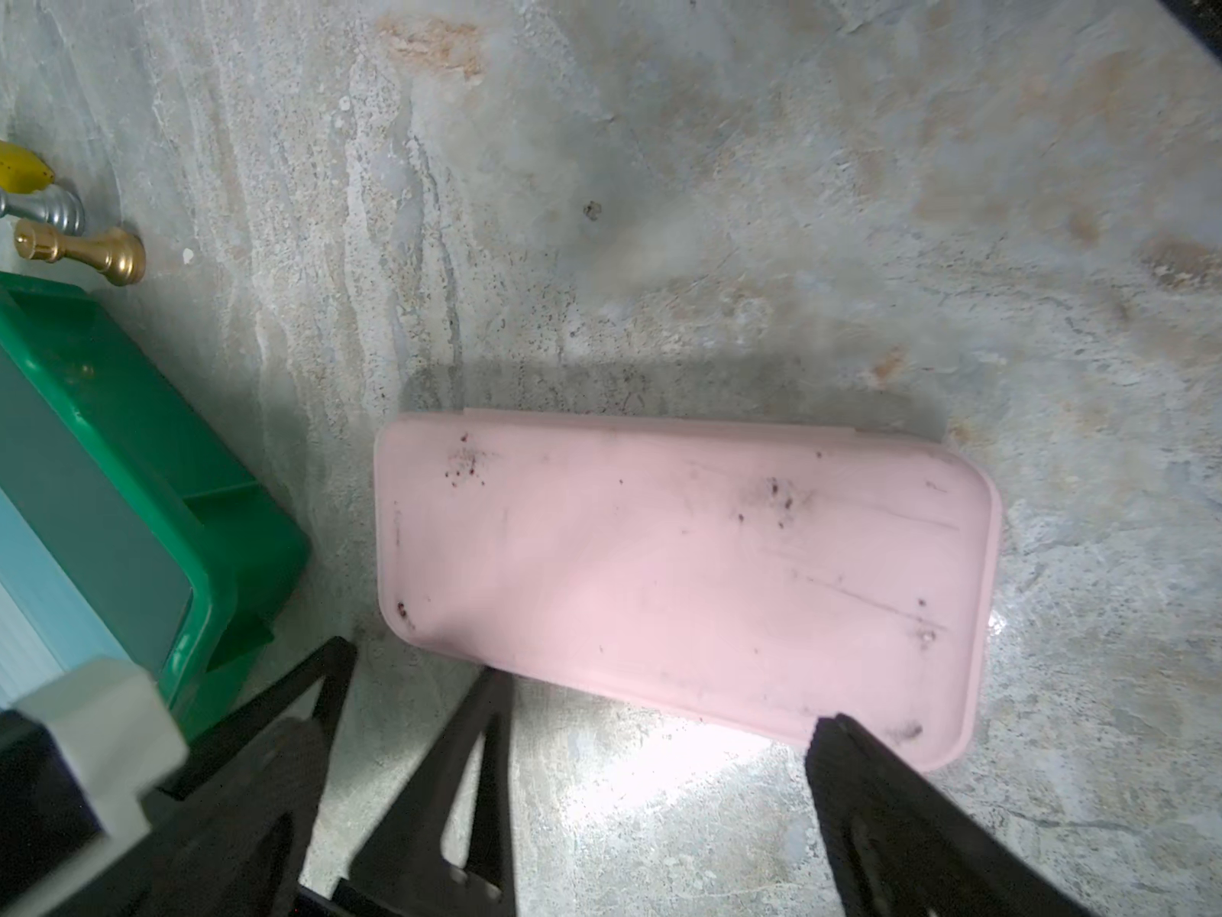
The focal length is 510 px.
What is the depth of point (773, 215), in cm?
16.1
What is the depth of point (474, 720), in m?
0.191
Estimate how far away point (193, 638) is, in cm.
20.6
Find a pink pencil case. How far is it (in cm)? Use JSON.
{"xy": [739, 575], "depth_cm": 15.0}
